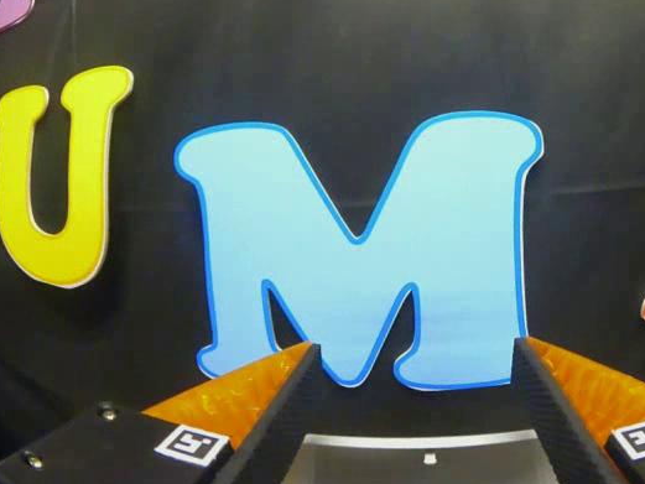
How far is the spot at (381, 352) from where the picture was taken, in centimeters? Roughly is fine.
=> 35 centimeters
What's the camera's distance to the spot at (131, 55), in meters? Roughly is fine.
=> 0.38 meters
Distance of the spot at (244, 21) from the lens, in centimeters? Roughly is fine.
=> 35 centimeters
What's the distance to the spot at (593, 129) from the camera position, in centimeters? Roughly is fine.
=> 29 centimeters
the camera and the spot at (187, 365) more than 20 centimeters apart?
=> Yep
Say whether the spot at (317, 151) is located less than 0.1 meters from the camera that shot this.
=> Nope
